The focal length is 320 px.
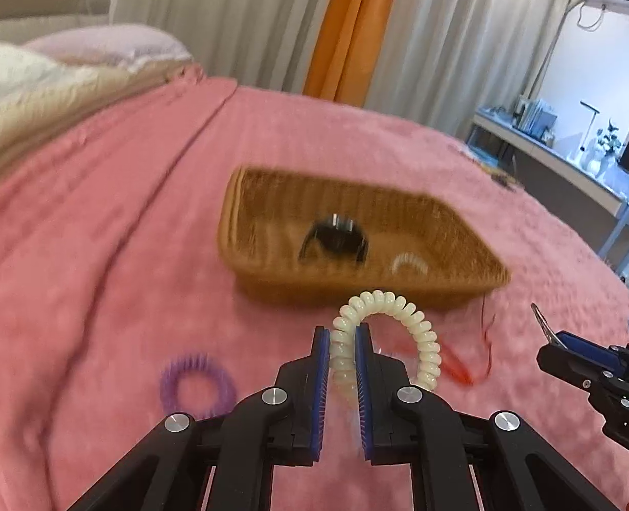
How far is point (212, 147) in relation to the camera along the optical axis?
53.3 centimetres

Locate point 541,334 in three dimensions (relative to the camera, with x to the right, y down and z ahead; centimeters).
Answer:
(27.6, 9.9, 30.3)

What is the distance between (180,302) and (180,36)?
1.984 metres

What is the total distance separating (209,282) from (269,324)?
69mm

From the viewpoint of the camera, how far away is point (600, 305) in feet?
1.327

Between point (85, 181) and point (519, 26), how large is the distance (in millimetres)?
2739

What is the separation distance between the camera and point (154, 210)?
1.097ft

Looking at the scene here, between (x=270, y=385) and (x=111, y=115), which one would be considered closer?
(x=270, y=385)

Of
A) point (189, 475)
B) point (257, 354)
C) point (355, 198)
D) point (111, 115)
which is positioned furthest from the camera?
point (111, 115)

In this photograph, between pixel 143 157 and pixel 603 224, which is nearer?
pixel 143 157

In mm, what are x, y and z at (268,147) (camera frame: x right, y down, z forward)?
(-94, -212, 592)

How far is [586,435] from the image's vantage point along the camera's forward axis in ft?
0.602

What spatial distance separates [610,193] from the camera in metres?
0.939

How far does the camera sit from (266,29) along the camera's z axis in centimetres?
151.0

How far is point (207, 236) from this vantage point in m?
0.322

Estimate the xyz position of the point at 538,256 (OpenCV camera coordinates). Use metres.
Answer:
(0.420, 0.002, 0.485)

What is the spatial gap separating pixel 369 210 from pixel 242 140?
1.138 ft

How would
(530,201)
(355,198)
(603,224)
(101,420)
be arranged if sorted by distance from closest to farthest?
(101,420) < (355,198) < (530,201) < (603,224)

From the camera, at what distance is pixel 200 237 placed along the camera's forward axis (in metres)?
0.317

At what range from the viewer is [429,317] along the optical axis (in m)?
0.297

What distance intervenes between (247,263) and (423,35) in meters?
2.187

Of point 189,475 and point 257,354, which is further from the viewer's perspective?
point 257,354

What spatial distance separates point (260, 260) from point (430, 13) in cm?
224.0
